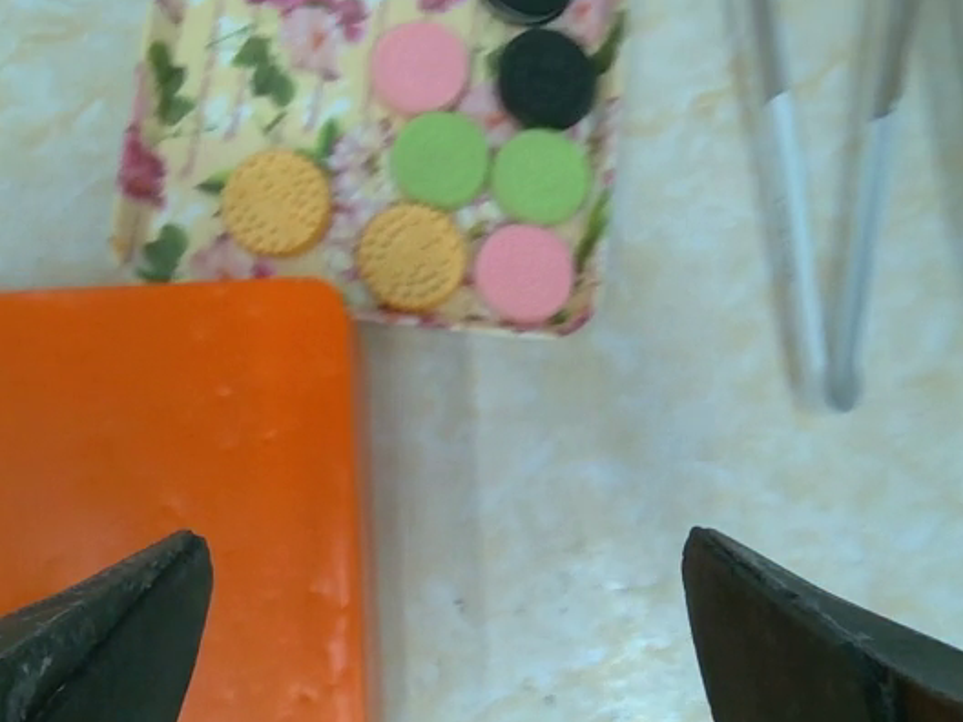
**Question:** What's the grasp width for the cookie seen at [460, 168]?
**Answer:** I'd say 0.043 m.

